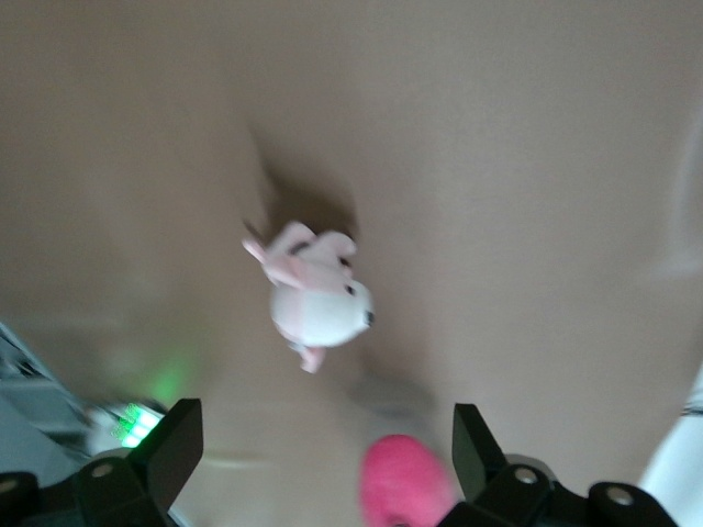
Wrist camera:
[INFO] depth of the toy at (x=321, y=307): 524 mm
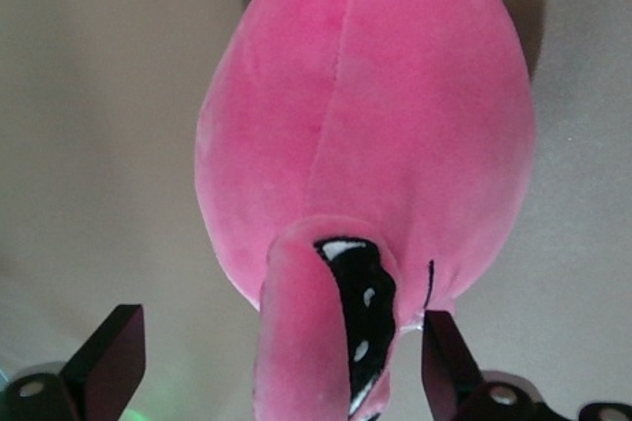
[INFO] depth of the pink toy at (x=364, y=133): 164 mm
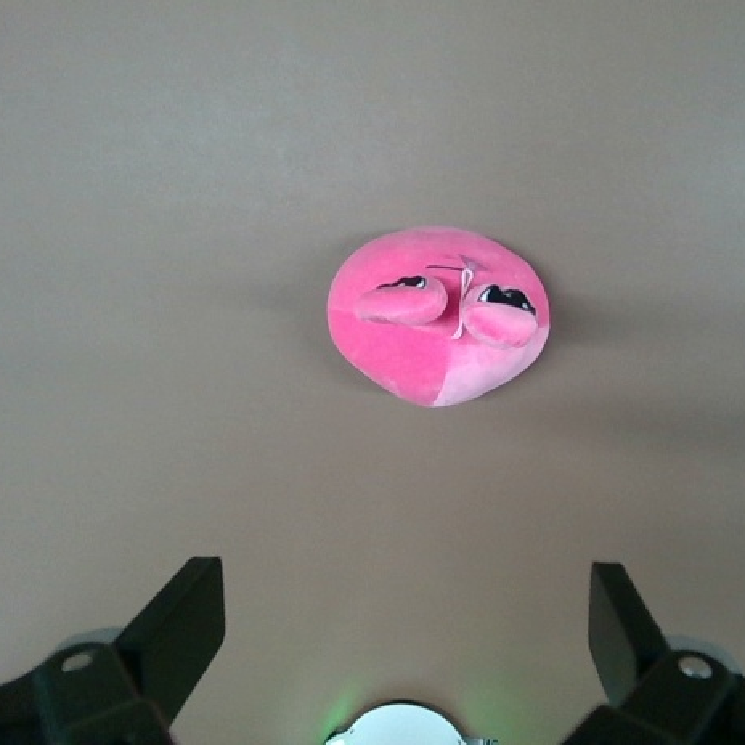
[INFO] depth of the pink toy: 416 mm
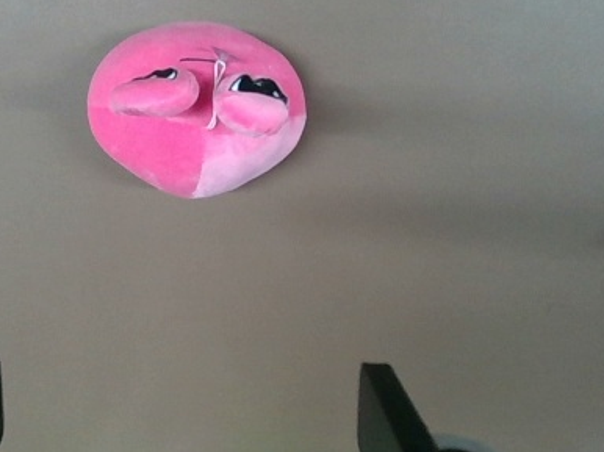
[INFO] depth of the pink toy: 419 mm
